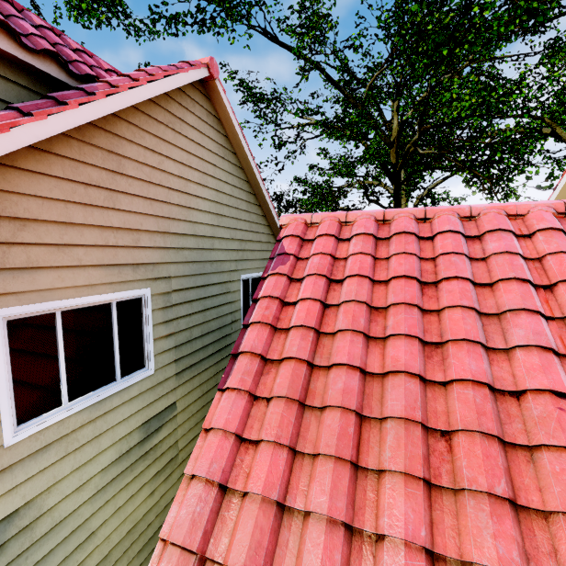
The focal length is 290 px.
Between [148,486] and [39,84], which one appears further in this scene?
[148,486]

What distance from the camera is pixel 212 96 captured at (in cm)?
593

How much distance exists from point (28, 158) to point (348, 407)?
408cm

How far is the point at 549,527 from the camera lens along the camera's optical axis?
201 centimetres

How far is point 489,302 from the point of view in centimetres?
321

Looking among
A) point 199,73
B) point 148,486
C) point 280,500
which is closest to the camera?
point 280,500

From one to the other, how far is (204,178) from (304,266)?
10.1ft

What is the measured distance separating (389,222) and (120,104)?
398cm

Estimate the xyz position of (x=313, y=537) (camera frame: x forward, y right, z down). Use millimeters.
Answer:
(2201, 231, 1917)

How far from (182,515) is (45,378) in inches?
86.4

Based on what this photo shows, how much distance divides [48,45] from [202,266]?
366 cm

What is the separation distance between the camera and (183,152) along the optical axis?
5.27 metres

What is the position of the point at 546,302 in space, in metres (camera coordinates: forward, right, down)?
(3.06, 2.71, 0.21)

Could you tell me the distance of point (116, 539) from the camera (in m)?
4.15

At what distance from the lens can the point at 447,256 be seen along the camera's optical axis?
3.67 meters

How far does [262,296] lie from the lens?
156 inches

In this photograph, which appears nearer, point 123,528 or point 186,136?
point 123,528

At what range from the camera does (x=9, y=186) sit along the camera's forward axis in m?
2.88

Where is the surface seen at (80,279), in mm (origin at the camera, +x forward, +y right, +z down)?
(3574, -2486, -37)

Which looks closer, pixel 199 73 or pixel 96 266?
pixel 96 266

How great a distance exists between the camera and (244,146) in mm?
6865

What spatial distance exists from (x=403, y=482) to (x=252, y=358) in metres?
1.82

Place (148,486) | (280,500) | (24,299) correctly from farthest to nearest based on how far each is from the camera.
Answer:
(148,486), (24,299), (280,500)
